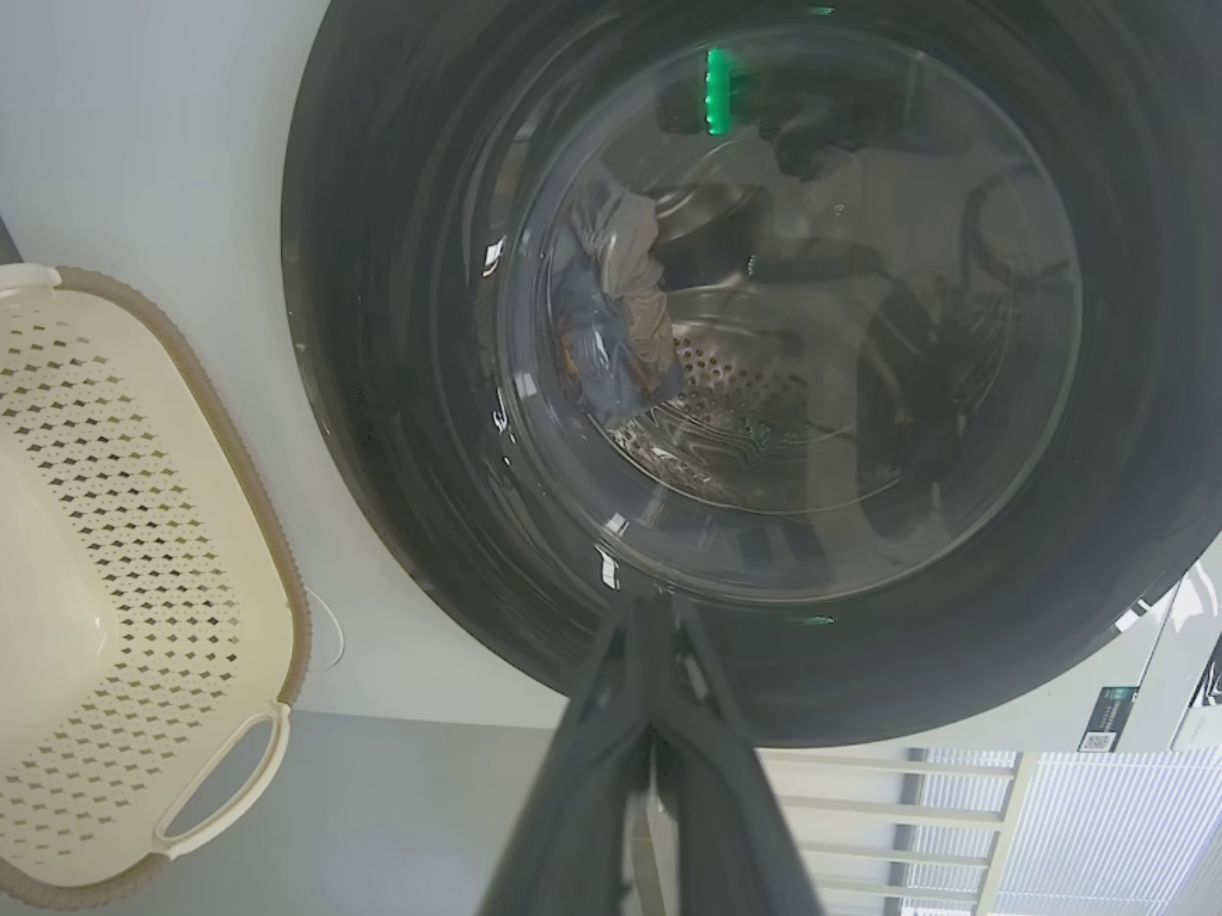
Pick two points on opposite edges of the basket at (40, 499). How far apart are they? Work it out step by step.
Real size ≈ 29.4 cm
Edge pixels: (40, 267), (40, 905)
Apparent size = 905 - 267 = 638 px
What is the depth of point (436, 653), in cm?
51.4
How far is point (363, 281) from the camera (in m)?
0.333
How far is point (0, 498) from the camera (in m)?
0.404
